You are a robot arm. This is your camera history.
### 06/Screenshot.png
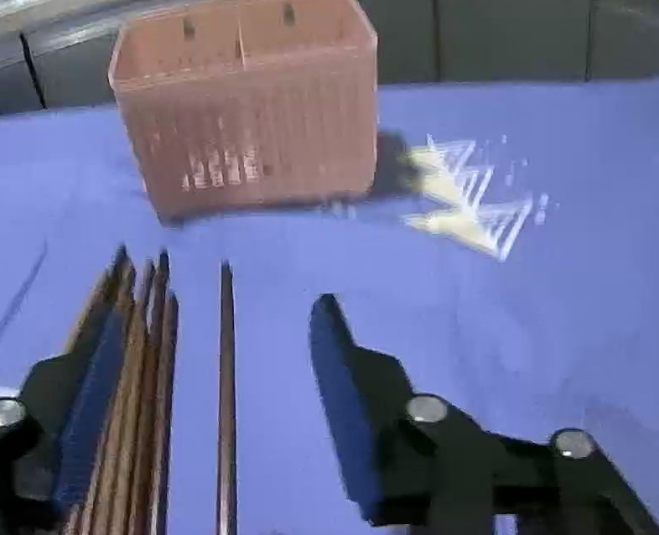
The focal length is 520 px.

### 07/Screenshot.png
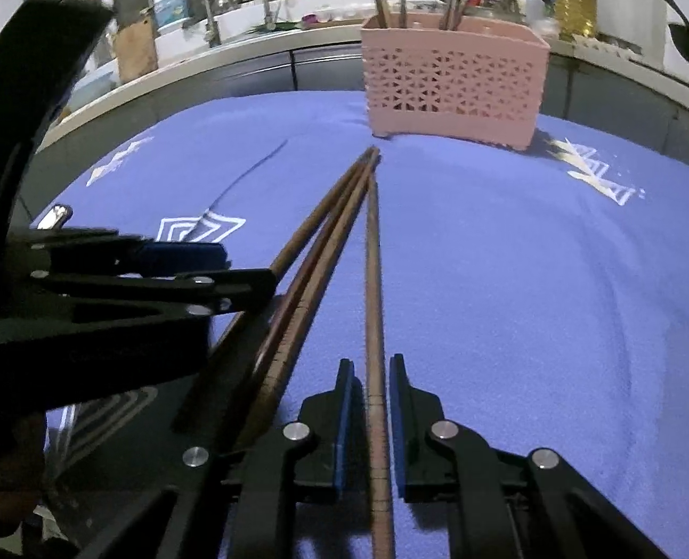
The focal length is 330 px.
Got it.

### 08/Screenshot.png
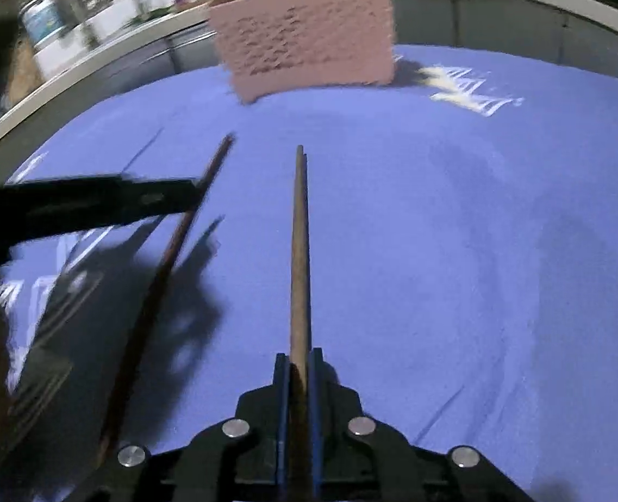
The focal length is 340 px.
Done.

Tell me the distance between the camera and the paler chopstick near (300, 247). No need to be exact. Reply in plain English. Around 0.16 m.
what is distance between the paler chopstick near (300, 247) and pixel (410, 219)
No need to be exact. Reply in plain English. 0.06 m or so.
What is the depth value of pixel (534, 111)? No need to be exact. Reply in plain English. The camera is 0.22 m from pixel (534, 111).
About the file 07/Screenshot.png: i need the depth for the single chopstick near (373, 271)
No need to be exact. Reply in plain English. Maybe 0.16 m.
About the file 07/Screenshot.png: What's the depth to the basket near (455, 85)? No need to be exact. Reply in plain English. Close to 0.23 m.
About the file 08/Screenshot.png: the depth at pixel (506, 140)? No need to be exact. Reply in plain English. Close to 0.19 m.
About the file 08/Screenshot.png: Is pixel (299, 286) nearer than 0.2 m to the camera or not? yes
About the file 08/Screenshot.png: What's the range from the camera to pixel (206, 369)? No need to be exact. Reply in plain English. Looks like 0.13 m.
